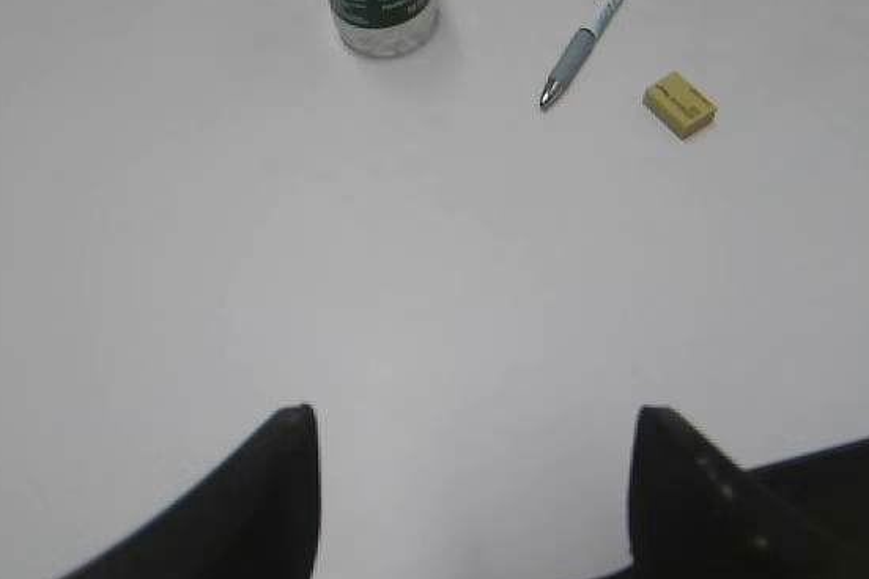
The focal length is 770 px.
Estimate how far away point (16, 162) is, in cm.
41.7
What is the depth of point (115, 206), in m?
0.400
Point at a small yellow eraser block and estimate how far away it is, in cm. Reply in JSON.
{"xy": [673, 98], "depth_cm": 40.4}
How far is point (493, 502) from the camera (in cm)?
32.0
